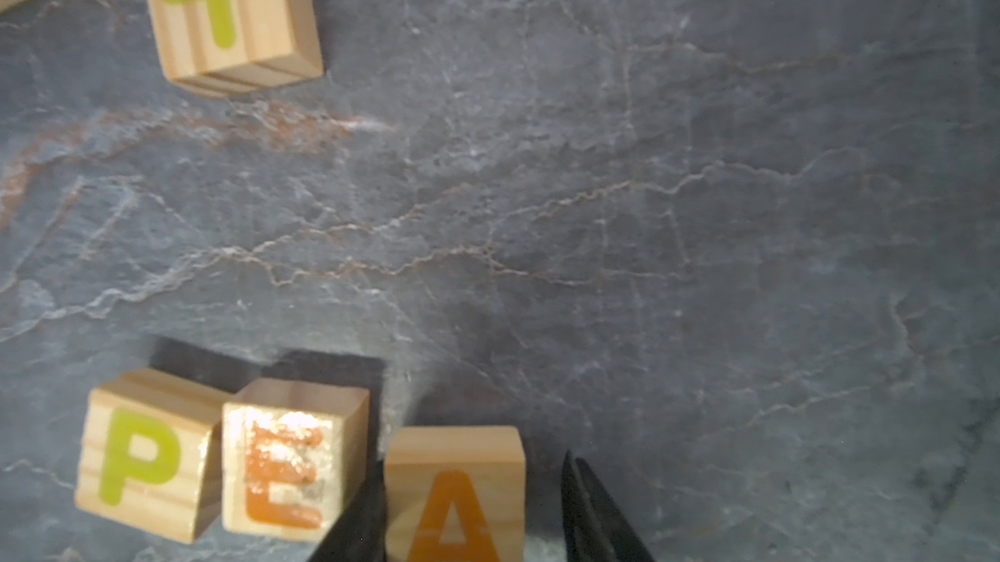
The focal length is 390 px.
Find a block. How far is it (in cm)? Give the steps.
Location: (452, 470)
Edges: (388, 510), (524, 509)
Apparent span = √((524 − 388)² + (510 − 509)²) = 136 px
Real span ≈ 2.8 cm
Depth = focal length × real span / apparent span = 390 × 2.8 / 136 = 8.0 cm
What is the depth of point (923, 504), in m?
0.10
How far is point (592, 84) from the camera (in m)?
0.09
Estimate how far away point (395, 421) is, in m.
0.10
